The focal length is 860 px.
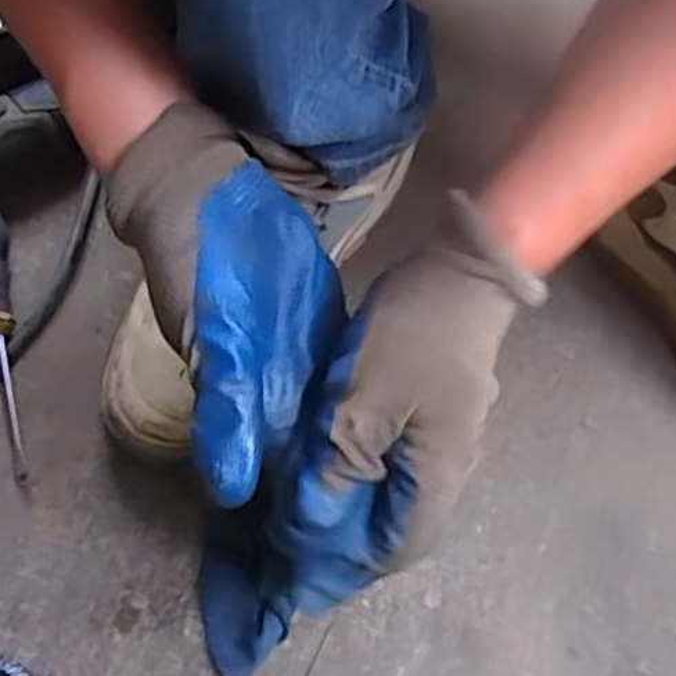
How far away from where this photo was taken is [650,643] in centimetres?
47.4

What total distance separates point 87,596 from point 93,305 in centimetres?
18.3

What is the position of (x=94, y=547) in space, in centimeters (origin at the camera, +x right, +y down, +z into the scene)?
(-13.6, 11.7, 47.6)

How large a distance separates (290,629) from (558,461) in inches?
7.48

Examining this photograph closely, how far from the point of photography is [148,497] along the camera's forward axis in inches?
19.14

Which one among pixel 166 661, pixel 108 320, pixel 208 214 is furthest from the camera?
pixel 108 320

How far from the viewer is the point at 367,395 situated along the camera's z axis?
12.75 inches

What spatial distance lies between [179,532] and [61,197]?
24.7 centimetres

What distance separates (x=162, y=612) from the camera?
0.461m

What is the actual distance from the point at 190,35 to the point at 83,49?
0.155ft

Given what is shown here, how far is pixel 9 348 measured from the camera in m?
0.519

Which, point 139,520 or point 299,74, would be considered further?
point 139,520

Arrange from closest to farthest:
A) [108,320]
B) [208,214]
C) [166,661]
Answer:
[208,214], [166,661], [108,320]

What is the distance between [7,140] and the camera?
55.1 cm

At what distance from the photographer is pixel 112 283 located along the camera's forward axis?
0.552 metres

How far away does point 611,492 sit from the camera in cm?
51.8

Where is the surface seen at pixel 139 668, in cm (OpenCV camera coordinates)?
(-10.4, 17.3, 44.6)

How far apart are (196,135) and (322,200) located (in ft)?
0.418

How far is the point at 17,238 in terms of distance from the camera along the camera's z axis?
56.1 cm

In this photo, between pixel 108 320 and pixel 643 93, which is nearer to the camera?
pixel 643 93

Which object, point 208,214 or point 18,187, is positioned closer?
point 208,214

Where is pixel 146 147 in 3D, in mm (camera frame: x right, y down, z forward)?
(-74, -73, 329)

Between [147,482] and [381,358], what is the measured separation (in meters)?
0.221
